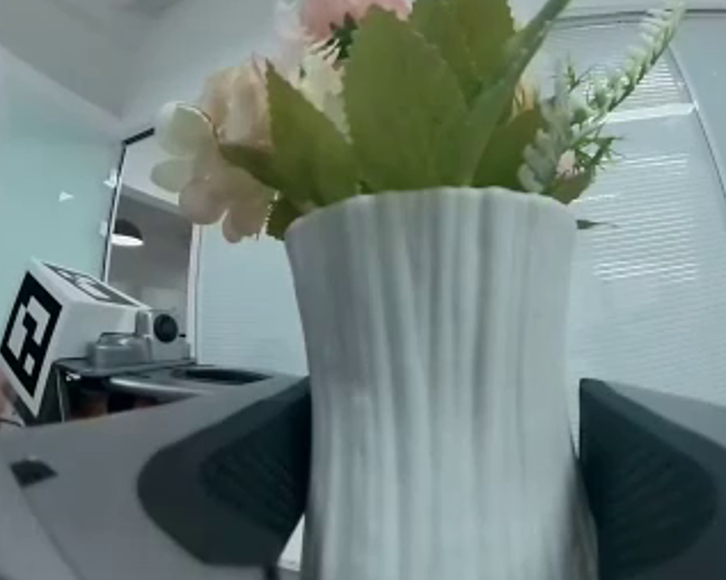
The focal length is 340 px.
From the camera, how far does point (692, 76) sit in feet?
2.637

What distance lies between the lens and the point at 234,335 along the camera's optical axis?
1513 millimetres

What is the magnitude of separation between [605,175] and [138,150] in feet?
8.870

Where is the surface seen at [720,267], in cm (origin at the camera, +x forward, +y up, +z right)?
(79.7, 0.9, 119.3)

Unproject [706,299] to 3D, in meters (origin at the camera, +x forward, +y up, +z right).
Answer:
(0.822, -0.097, 1.125)

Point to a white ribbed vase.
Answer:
(436,475)

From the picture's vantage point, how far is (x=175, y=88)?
1.910 meters

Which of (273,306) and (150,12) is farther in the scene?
(150,12)

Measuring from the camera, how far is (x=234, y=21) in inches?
70.41

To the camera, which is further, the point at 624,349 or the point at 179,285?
the point at 179,285

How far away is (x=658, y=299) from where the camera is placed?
2.947 feet

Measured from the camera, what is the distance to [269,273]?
4.804ft

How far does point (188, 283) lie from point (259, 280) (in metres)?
0.417

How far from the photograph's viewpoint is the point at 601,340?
0.979m

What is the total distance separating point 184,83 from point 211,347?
1591 millimetres

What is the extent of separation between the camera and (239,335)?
1.503m

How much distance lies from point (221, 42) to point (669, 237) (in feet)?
8.442

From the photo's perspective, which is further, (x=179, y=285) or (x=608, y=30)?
(x=179, y=285)
